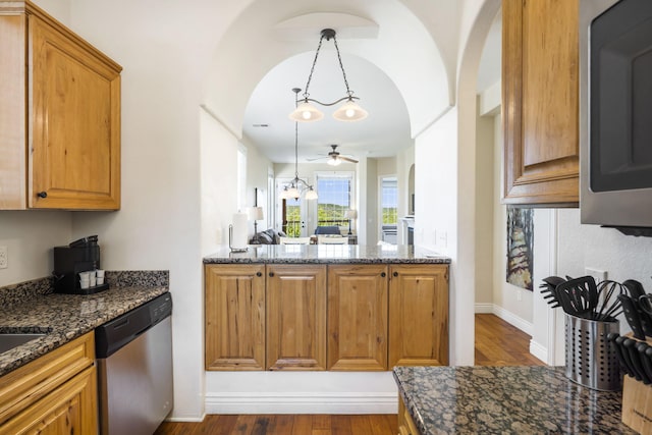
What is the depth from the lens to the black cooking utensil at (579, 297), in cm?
95.7
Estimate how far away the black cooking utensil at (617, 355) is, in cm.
71.6
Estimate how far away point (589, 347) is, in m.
0.904
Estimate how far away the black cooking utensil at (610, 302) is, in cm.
100.5
